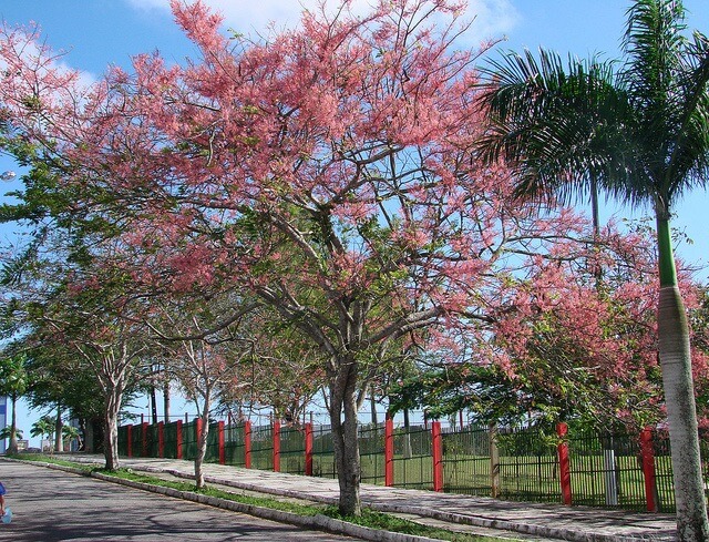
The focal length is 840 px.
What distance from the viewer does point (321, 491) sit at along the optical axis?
810 inches

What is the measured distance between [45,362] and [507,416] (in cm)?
1982

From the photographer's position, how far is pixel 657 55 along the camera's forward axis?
1008cm

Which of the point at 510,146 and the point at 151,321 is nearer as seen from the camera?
the point at 510,146

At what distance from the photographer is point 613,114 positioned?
10008mm

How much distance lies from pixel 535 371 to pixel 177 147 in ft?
21.5

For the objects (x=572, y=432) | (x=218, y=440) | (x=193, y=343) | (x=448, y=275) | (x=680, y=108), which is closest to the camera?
(x=680, y=108)

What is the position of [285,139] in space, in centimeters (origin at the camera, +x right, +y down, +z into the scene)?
(-105, -199, 1269)

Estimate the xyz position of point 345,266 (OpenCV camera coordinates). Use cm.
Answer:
(-14, -7, 1280)

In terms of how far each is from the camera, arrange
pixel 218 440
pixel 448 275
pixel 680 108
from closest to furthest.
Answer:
pixel 680 108, pixel 448 275, pixel 218 440

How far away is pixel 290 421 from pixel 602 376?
2133 centimetres

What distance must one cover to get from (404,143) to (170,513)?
8.60 meters

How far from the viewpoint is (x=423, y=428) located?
827 inches

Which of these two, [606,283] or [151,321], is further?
[151,321]

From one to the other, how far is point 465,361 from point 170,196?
5.29m

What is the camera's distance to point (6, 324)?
1844 centimetres

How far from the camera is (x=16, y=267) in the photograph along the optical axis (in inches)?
523

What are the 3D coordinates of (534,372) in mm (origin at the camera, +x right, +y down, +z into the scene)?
(2826, 1600, 13172)

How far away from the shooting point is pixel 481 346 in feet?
40.6

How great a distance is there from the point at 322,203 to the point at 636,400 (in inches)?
239

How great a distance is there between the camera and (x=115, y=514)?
1575 cm

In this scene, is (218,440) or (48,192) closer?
(48,192)

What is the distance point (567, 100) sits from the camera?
1020cm
